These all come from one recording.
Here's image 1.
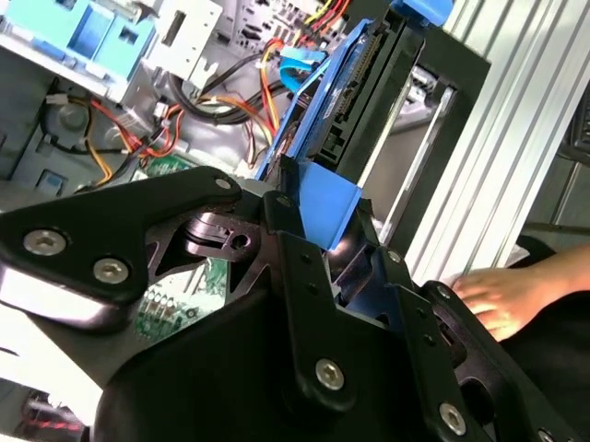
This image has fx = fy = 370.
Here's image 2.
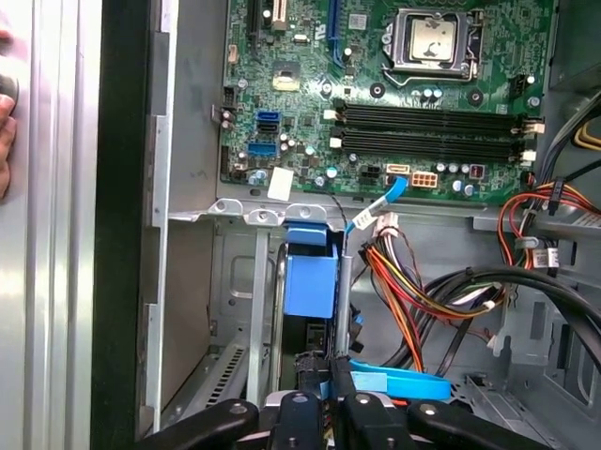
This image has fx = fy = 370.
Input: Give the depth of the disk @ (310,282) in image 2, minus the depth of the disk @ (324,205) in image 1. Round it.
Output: 1 inch
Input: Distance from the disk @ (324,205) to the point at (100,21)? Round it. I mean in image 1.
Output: 9 inches
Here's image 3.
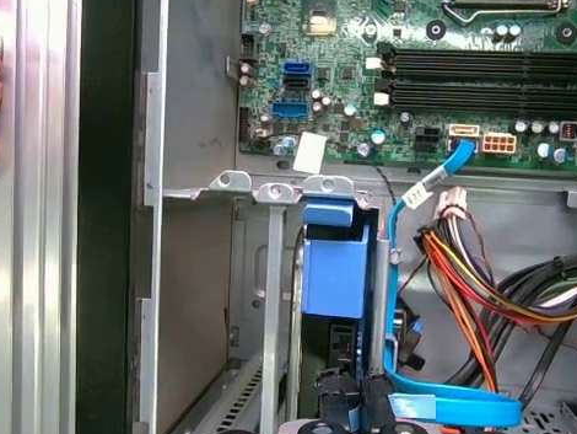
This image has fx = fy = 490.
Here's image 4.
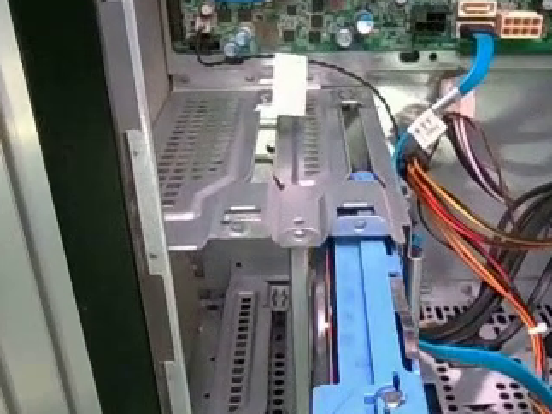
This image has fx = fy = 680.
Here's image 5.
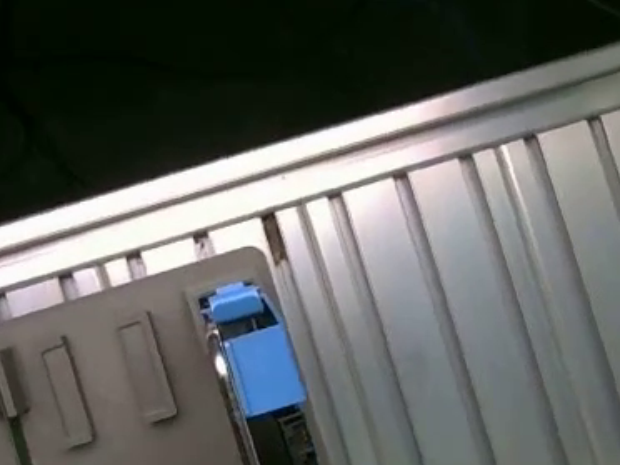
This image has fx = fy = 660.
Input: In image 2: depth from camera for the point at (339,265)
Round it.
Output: 7 inches
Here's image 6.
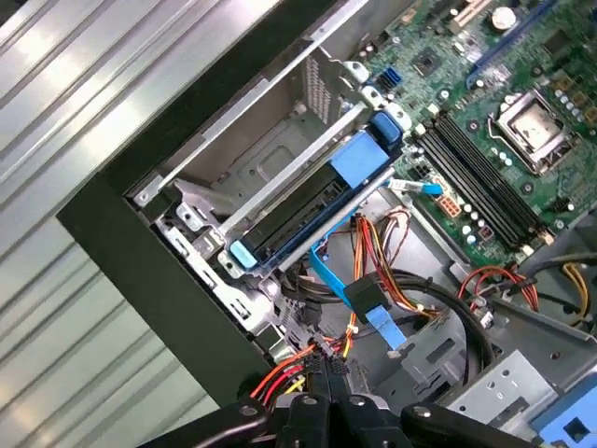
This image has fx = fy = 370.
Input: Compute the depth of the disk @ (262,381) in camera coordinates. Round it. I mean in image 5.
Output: 8 inches
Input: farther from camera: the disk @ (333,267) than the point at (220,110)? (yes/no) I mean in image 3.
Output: No
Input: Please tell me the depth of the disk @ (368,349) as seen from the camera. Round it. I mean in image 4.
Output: 6 inches
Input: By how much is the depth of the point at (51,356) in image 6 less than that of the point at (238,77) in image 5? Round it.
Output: 33 inches
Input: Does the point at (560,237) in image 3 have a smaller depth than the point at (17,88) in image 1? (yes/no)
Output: Yes
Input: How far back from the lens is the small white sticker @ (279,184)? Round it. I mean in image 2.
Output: 10 inches
